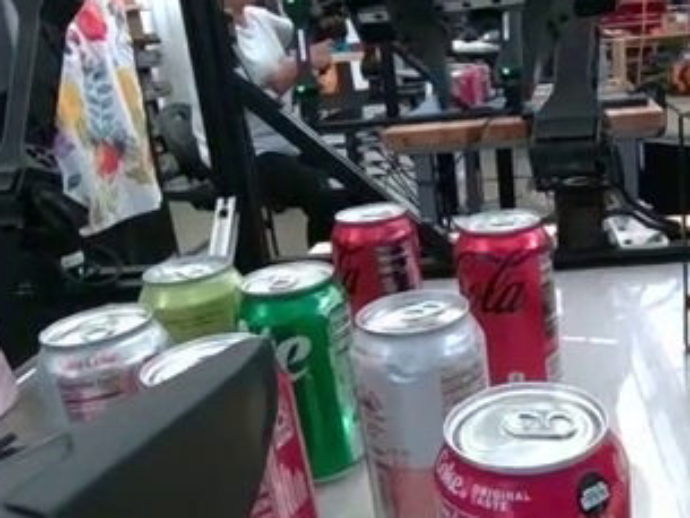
deeper object, the spot at pixel (x=87, y=446) vs the spot at pixel (x=417, y=39): spot at pixel (x=417, y=39)
camera depth of the spot at pixel (x=168, y=426) (m): 0.081
farther of the spot at pixel (x=688, y=342) and the spot at pixel (x=116, y=505): spot at pixel (x=688, y=342)
distance from camera to the spot at pixel (x=492, y=225) (m): 0.481
estimated depth of the spot at pixel (x=175, y=412) (m): 0.084
